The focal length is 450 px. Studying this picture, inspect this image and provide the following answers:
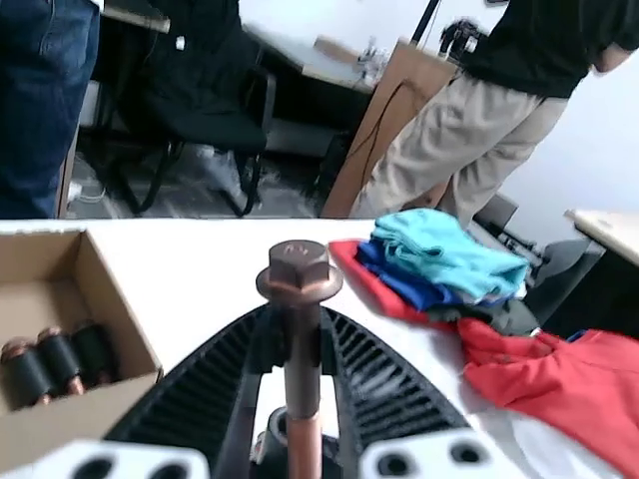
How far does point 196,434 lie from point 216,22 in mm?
1955

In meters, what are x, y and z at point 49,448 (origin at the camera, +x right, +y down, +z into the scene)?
(-0.152, 0.118, 0.254)

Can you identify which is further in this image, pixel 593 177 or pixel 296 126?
pixel 296 126

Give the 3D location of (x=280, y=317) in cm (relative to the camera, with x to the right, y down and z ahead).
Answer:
(-1.1, 2.2, 12.7)

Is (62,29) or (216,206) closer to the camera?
(62,29)

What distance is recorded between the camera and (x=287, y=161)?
2.827 metres

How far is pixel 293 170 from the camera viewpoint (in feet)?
9.028

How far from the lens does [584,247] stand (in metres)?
2.070

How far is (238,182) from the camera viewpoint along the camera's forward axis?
2.252m

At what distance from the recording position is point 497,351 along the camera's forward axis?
0.445 meters

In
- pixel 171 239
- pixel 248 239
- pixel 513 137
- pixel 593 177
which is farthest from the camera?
pixel 593 177

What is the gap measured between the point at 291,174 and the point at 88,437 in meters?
2.463

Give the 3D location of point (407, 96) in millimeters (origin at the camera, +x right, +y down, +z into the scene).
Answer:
(367, -599, 1887)

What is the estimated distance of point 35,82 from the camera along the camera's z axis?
67.9cm

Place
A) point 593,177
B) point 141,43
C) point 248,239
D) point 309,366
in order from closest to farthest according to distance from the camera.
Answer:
point 309,366
point 248,239
point 141,43
point 593,177

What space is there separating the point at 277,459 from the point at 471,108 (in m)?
1.349

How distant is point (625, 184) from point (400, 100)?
1204mm

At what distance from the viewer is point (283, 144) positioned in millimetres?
2668

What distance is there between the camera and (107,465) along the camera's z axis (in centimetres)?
7.0

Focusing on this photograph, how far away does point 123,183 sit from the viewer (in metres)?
1.806

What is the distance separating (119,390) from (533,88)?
1342mm

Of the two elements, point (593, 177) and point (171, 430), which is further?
point (593, 177)

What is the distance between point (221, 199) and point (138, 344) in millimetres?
1805
